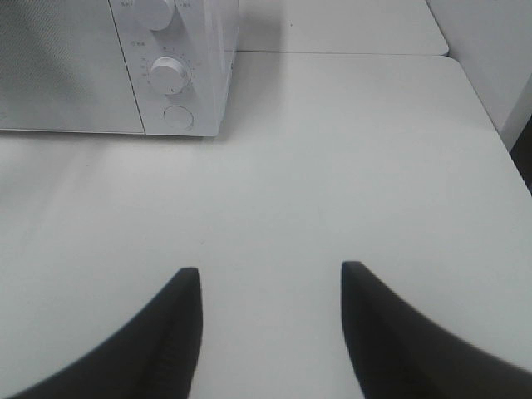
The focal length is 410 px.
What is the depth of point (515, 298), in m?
0.383
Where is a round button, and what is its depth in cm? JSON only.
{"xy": [178, 116], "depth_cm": 49.8}
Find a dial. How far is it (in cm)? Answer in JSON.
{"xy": [154, 14], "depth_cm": 39.3}
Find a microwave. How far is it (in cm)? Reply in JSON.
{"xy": [128, 66], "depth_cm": 45.1}
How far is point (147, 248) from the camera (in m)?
0.422
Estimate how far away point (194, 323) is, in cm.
10.8
